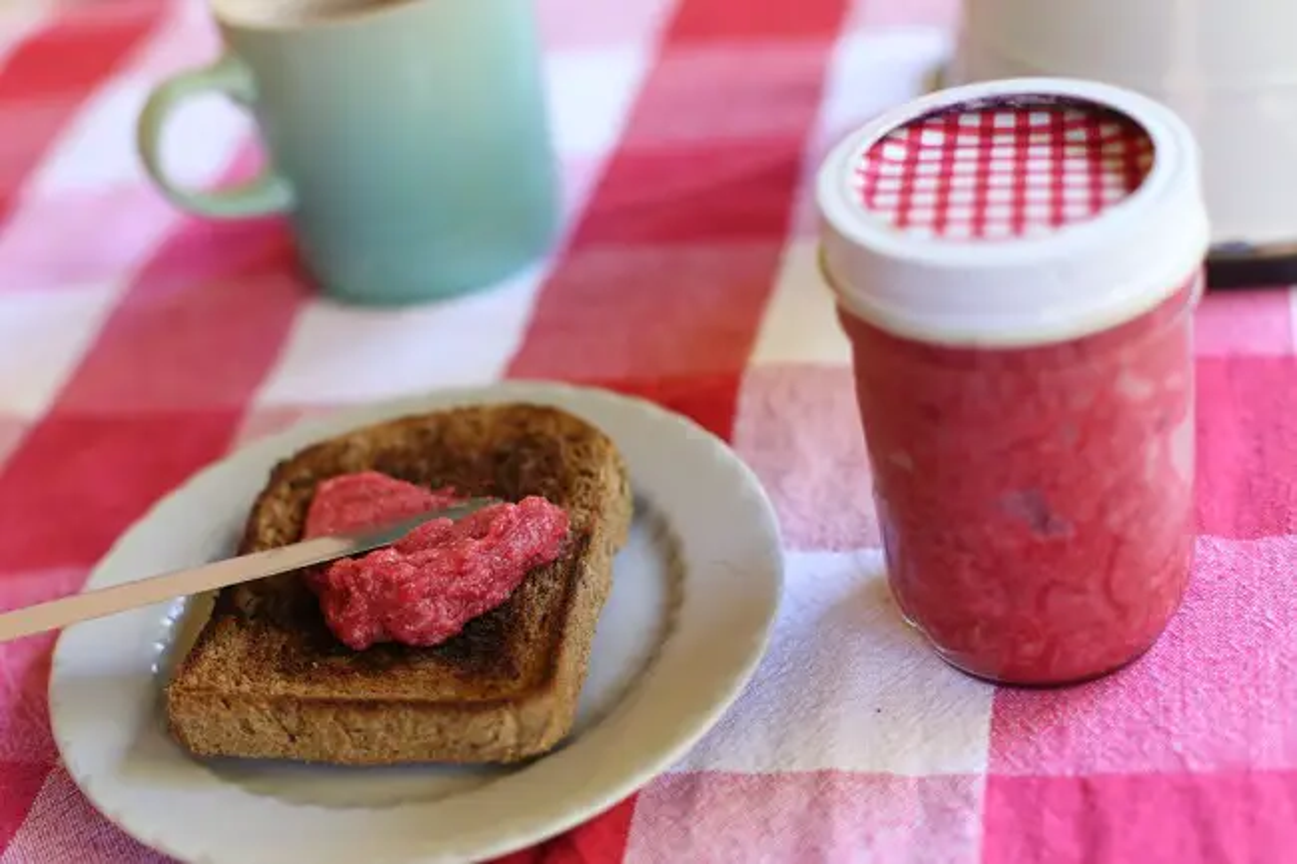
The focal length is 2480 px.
[request] Would you mind estimating how wide the pink rhubarb butter in jar is?
[reply] 65 mm
[request] How wide is the slice of toasted bread where the fingers would close on it?
[reply] 112 mm
[request] How far into the scene is the slice of toasted bread, counting from the camera?
[reply] 532 mm
